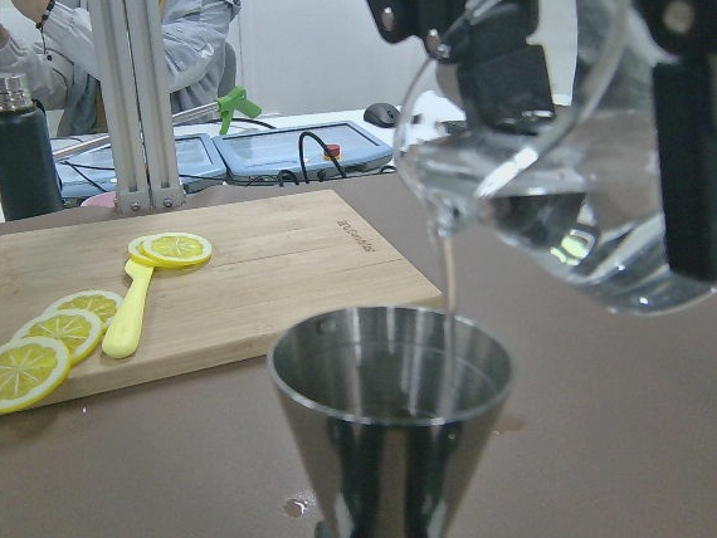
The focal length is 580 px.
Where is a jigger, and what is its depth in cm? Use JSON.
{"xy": [393, 402], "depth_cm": 17.6}
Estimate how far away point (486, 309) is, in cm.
46.6
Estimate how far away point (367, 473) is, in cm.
13.7
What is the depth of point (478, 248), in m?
0.562
